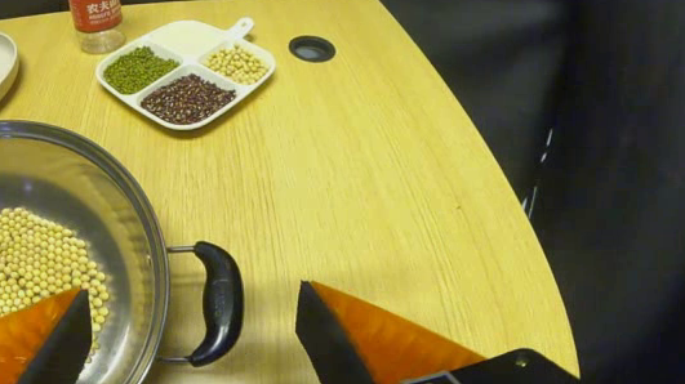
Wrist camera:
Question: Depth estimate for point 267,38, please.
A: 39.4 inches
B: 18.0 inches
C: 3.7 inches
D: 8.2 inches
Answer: B: 18.0 inches

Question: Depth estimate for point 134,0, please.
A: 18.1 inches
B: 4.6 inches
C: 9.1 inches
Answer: A: 18.1 inches

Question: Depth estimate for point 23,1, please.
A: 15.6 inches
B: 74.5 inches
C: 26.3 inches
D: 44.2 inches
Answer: A: 15.6 inches

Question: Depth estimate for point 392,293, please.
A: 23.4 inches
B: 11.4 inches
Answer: B: 11.4 inches

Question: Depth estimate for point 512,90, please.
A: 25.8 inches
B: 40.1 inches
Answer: A: 25.8 inches

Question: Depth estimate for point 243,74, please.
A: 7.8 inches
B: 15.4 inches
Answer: B: 15.4 inches

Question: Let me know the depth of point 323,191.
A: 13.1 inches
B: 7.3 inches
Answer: A: 13.1 inches

